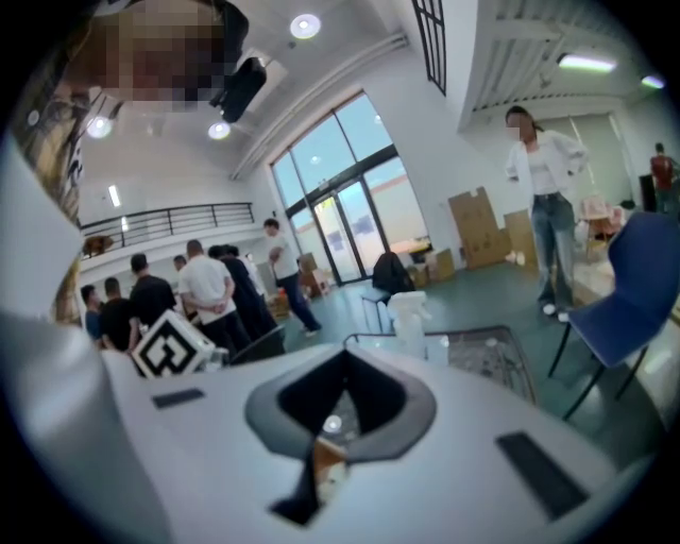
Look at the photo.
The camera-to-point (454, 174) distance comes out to 2.21 m.
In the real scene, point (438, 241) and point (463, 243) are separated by 0.51 m, point to point.
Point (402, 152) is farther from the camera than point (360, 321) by 0.53 m.
